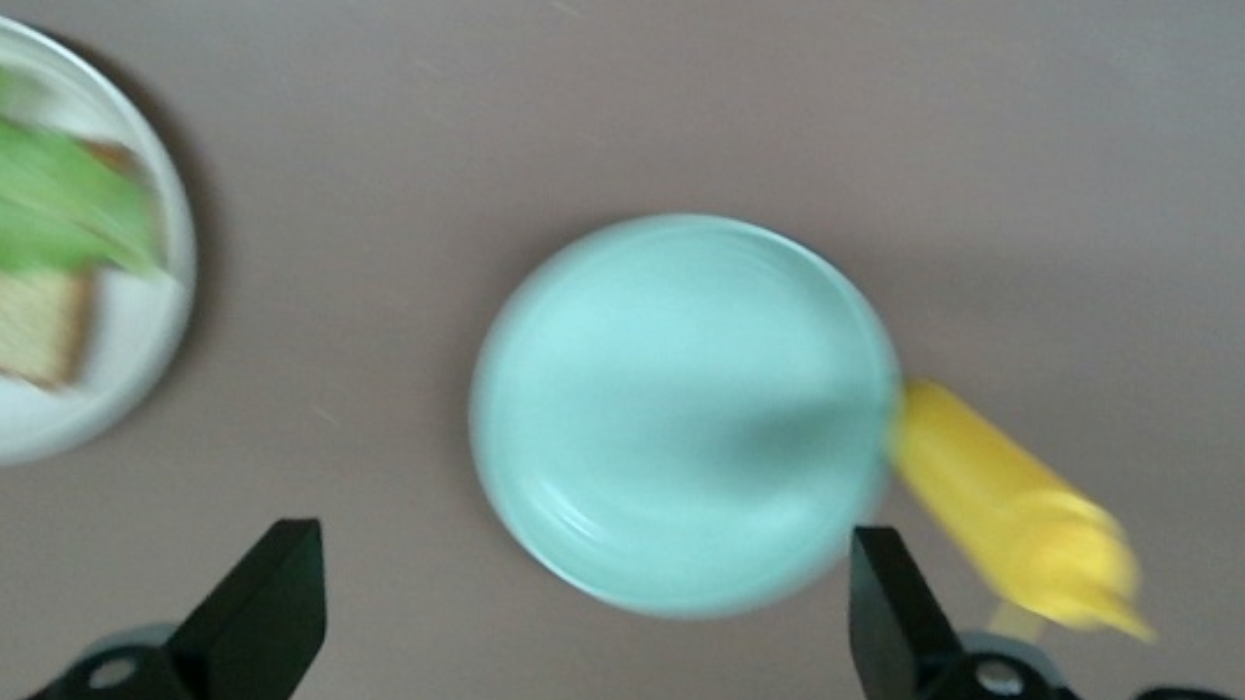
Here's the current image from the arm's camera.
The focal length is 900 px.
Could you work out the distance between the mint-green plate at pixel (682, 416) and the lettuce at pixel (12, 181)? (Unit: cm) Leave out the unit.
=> 31.7
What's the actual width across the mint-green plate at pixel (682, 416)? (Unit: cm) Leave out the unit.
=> 20.4
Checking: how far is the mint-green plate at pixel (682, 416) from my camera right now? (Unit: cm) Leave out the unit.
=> 45.1
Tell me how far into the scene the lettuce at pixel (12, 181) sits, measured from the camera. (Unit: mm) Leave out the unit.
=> 377
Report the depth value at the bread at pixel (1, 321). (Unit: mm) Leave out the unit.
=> 397
